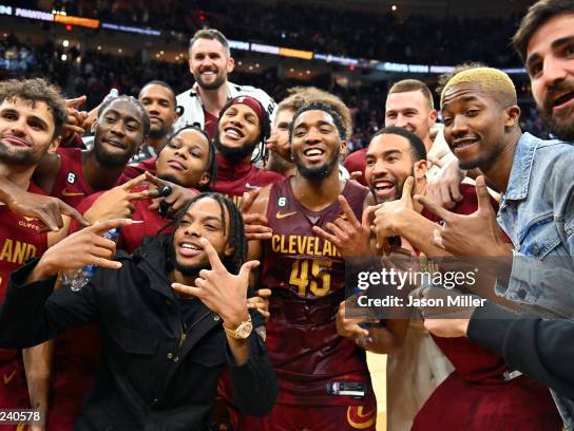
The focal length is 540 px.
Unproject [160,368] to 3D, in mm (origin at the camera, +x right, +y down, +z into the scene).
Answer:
(-547, 662, 2334)

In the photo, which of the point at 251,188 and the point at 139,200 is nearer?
the point at 139,200

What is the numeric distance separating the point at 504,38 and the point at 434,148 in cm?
2430

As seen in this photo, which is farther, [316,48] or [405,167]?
[316,48]

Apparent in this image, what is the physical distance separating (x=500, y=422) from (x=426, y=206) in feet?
3.34

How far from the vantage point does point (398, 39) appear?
27.3 m

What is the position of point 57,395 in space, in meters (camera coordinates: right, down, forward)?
(-1.20, 0.94, 2.80)

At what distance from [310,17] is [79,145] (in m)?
25.3

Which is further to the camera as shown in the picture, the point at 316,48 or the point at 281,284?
the point at 316,48

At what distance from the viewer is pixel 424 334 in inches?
118

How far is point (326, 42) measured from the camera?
87.1ft

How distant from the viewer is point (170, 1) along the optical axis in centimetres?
2428

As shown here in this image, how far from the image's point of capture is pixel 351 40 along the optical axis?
27.0 m

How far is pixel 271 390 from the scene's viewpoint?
2.24 metres

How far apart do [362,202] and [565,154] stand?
4.71 feet

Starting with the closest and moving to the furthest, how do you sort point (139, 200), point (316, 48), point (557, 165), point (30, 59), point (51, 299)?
point (557, 165) < point (51, 299) < point (139, 200) < point (30, 59) < point (316, 48)

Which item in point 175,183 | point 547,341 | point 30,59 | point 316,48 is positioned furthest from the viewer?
point 316,48

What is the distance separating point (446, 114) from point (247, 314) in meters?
1.33

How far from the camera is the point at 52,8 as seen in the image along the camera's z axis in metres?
21.2

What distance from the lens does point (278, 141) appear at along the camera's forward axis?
4039mm

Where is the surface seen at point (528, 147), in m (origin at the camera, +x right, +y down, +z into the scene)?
(1.00, -0.28, 2.23)

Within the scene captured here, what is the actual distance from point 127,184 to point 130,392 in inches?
40.9

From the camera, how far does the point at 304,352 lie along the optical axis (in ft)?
10.1
